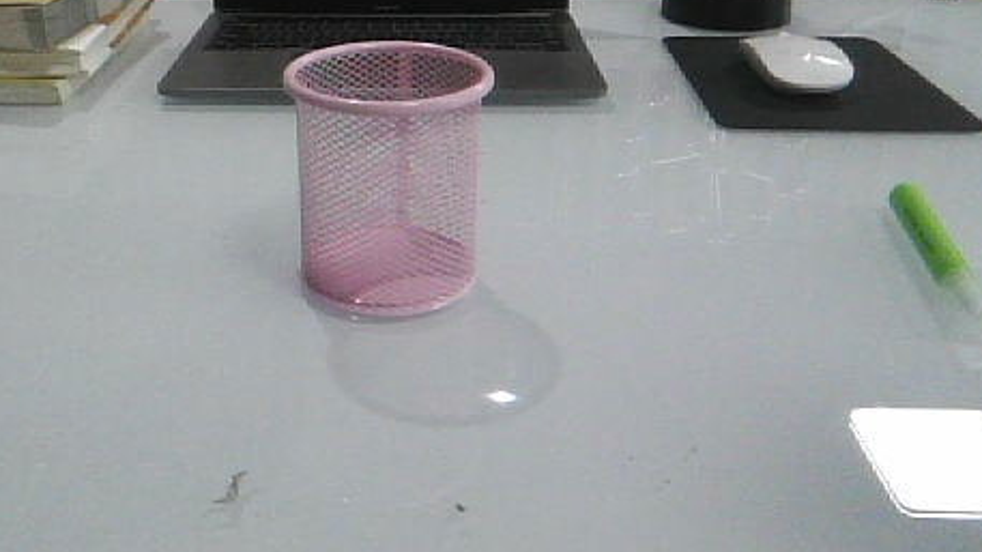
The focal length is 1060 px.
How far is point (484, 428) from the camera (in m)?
0.389
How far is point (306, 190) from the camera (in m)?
0.451
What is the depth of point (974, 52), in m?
0.818
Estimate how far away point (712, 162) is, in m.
0.619
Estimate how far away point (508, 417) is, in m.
0.395
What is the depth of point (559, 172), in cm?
60.8
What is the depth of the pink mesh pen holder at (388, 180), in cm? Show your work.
True size ≈ 13.0 cm
Edges: (388, 41), (388, 318)
Size in the image = 318 - 41 = 277 px
Distance = focal length · true size / size in the image = 1060 · 13.0 / 277 = 49.7 cm
